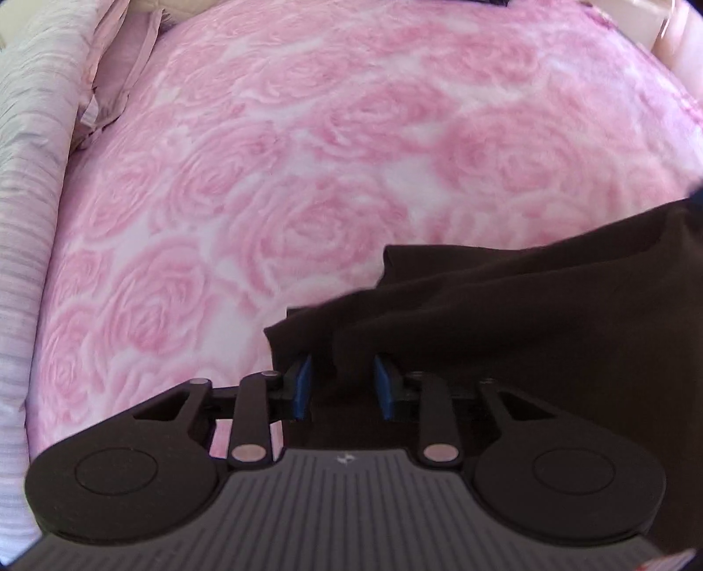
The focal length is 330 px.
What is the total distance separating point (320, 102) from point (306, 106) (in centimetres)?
1.3

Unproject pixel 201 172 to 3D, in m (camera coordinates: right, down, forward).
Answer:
(-0.131, -0.104, 0.259)

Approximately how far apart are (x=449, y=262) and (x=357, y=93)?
18.3cm

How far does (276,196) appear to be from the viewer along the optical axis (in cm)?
23.1

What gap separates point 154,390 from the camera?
0.199 meters

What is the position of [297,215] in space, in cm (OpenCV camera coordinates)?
(-3.5, -5.0, 22.1)

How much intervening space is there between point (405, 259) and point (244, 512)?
6.21 inches

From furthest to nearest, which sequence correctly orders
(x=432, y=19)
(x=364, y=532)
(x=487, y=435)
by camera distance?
(x=432, y=19)
(x=487, y=435)
(x=364, y=532)

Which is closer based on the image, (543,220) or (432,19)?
(543,220)

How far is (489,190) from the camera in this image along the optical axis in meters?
0.203

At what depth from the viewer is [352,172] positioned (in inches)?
8.86

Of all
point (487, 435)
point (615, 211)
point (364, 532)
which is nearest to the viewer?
point (364, 532)

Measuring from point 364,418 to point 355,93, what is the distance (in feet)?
0.847

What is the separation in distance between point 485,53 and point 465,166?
0.170m

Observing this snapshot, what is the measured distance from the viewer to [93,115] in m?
0.299

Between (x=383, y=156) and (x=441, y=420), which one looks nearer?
(x=441, y=420)

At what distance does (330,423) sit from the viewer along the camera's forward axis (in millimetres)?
162

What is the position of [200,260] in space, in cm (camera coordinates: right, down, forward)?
(-11.0, -2.1, 22.5)

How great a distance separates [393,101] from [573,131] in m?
0.159

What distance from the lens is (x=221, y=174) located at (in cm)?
25.3

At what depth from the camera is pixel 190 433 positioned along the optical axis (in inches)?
2.66

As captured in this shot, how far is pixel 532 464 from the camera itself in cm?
5.3

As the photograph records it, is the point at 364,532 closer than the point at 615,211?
Yes
